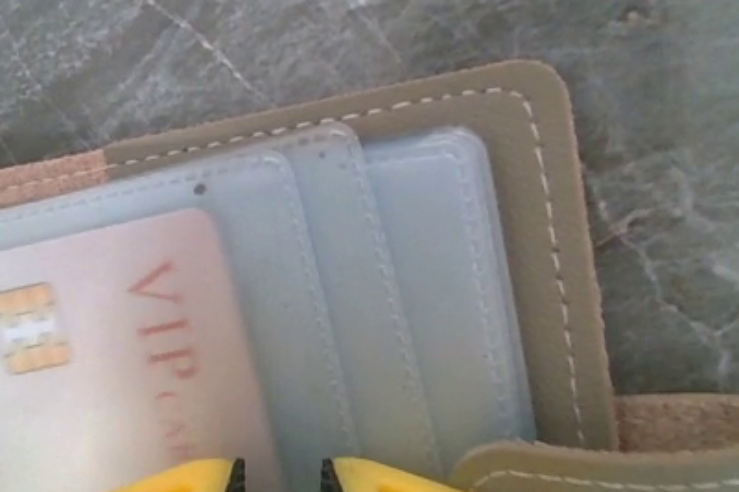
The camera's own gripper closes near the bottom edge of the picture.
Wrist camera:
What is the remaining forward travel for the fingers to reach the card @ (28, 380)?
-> 0.8 cm
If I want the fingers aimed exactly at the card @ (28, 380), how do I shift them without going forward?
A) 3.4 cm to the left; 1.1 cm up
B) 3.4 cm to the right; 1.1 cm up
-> A)
